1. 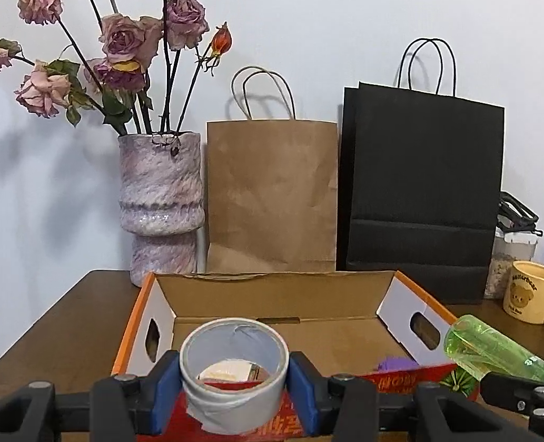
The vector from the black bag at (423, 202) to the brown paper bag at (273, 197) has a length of 23 centimetres.
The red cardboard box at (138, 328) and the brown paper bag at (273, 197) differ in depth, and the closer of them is the red cardboard box.
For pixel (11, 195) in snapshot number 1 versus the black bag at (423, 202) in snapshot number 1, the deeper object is pixel (11, 195) in snapshot number 1.
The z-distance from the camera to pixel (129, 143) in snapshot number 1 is 53 centimetres.
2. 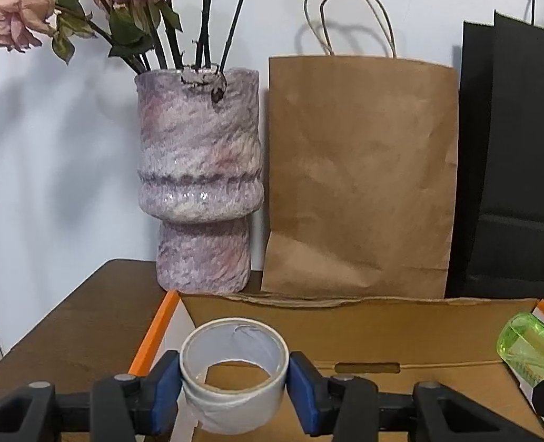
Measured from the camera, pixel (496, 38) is 30 centimetres away.
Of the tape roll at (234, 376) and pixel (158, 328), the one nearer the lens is pixel (158, 328).
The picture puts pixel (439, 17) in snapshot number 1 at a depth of 61 centimetres.
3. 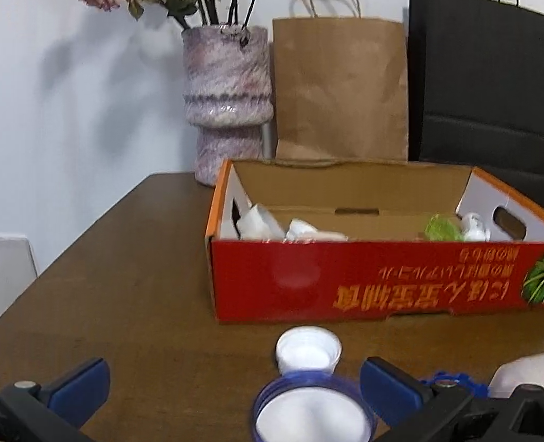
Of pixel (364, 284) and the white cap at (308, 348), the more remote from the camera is pixel (364, 284).
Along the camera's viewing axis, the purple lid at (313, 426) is 19 centimetres out.
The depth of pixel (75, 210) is 75 centimetres.
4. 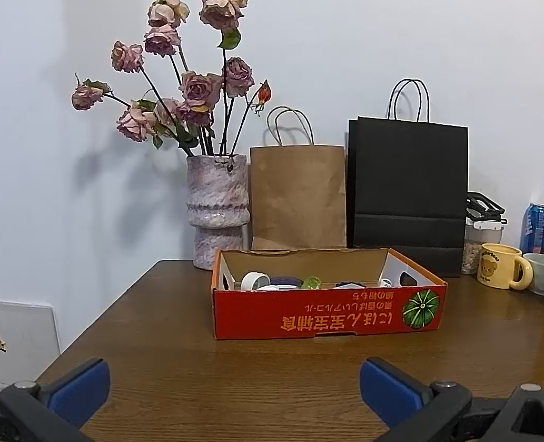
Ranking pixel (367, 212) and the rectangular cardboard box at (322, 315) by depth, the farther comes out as pixel (367, 212).
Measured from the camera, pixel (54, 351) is 98 centimetres away.
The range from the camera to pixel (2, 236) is 94 centimetres.
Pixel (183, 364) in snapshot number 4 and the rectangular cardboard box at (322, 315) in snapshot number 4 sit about 19 centimetres from each other.
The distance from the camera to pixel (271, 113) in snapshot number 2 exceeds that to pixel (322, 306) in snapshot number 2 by 13 centimetres.
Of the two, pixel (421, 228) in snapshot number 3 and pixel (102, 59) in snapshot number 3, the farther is pixel (102, 59) in snapshot number 3.
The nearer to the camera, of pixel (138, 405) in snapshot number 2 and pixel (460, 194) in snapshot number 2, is pixel (138, 405) in snapshot number 2.
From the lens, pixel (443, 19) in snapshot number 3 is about 47 centimetres away.
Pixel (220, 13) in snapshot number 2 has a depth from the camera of 42 centimetres.
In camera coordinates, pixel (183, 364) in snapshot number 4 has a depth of 43 centimetres.
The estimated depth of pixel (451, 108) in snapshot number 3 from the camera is 52 centimetres.
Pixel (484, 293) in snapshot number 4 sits 69 centimetres from the camera.
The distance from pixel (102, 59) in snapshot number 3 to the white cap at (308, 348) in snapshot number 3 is 64 centimetres.
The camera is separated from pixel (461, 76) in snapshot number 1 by 63 centimetres.
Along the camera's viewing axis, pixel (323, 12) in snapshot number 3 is 58 centimetres out.
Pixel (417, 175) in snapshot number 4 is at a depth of 78 centimetres.
